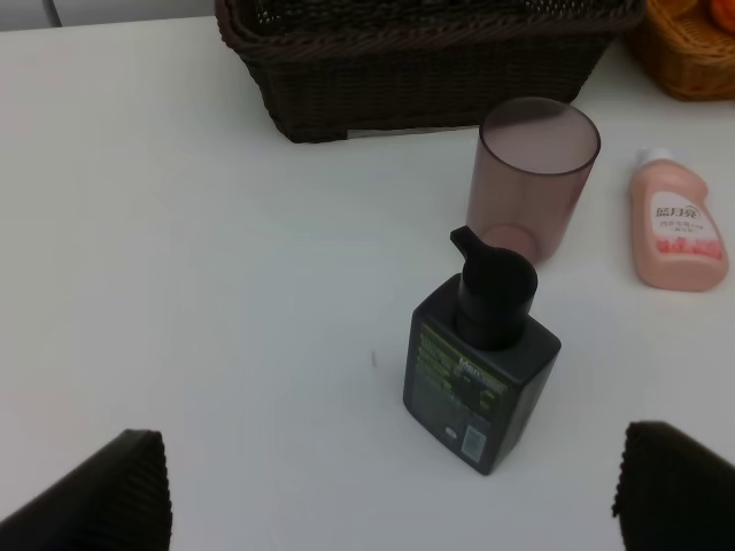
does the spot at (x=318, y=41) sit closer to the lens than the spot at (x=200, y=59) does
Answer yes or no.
yes

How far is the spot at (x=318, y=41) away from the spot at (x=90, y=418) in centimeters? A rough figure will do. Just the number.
28

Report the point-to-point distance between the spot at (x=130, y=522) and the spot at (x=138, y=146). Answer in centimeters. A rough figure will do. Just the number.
51

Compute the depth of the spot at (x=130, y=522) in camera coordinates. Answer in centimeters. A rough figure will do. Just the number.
10

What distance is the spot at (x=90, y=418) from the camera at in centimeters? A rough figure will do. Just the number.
42

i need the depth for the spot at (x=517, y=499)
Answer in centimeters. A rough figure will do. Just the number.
39

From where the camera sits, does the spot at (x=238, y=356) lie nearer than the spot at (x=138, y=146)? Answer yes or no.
yes

